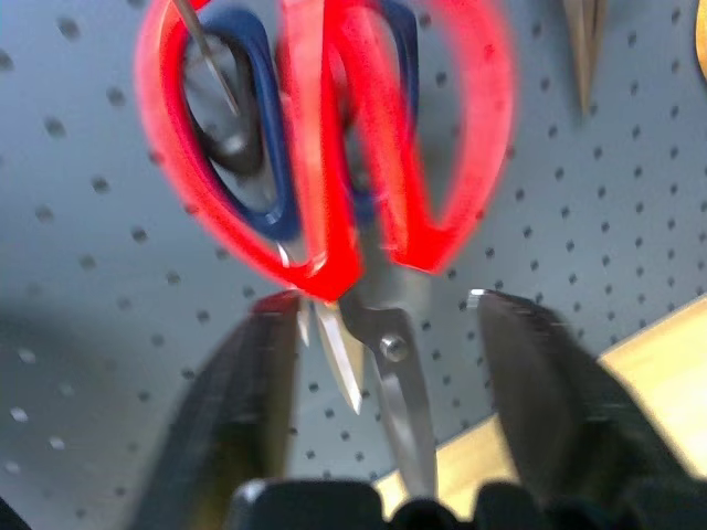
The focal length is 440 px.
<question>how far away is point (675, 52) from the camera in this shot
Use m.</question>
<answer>0.22 m</answer>
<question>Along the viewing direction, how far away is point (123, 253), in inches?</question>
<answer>8 in</answer>
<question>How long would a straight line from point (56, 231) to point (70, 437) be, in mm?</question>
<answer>119 mm</answer>
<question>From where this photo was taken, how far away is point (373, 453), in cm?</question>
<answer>29 cm</answer>
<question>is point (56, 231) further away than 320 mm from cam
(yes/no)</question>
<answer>No</answer>
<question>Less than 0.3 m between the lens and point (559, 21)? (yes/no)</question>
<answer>Yes</answer>
